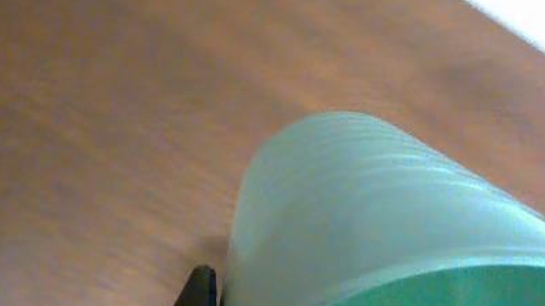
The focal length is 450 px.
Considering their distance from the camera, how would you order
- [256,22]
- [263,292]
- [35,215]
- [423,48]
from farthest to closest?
1. [423,48]
2. [256,22]
3. [35,215]
4. [263,292]

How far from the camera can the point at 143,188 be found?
0.308 meters

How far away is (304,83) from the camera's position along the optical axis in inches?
13.30

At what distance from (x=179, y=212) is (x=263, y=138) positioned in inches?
3.17

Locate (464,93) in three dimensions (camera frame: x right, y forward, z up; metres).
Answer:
(0.151, 0.367, 0.048)

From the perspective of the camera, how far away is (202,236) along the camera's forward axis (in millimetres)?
316

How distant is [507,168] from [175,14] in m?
0.285

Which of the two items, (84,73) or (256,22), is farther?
(256,22)

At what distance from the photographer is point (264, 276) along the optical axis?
0.275 feet

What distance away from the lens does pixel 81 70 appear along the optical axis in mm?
301

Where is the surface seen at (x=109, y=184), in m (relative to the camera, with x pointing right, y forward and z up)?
(-0.114, 0.303, -0.022)

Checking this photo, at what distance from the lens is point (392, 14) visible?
356 mm

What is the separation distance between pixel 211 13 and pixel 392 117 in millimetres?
160

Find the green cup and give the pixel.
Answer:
(391,225)

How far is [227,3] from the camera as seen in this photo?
0.327 metres

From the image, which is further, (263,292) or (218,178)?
(218,178)

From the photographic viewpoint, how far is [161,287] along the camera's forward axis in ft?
1.012

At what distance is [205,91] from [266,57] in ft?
0.172
